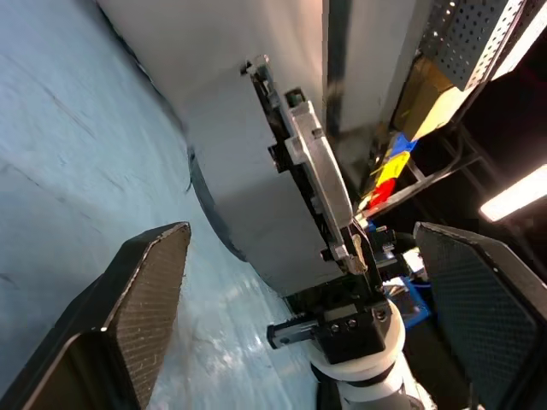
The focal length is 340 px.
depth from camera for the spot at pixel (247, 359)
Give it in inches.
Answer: 13.1 inches
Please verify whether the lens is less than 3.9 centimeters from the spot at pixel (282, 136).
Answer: no
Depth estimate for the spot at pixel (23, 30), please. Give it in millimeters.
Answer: 230 millimeters
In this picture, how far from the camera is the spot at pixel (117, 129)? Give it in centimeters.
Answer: 32.1 centimeters
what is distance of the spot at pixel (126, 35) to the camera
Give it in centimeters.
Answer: 61.2 centimeters
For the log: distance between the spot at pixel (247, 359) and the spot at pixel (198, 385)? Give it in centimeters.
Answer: 13.1 centimeters
